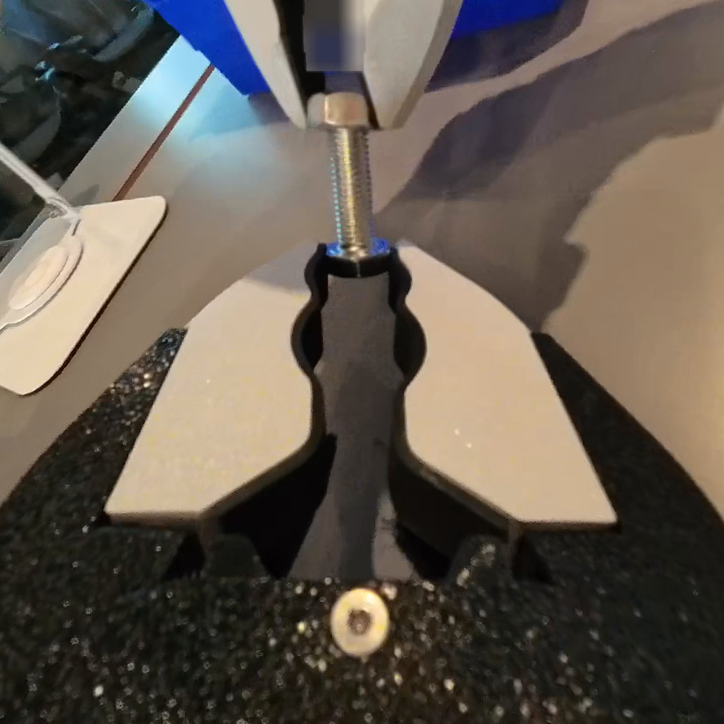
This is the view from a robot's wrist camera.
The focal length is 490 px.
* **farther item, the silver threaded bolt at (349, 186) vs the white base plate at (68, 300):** white base plate
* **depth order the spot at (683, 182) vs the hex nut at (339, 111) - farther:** spot at (683, 182)
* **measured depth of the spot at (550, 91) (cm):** 21.3
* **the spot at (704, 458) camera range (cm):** 13.0
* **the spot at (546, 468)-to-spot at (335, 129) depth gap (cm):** 3.0
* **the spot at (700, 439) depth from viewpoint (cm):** 13.2
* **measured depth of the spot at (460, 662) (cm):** 5.3
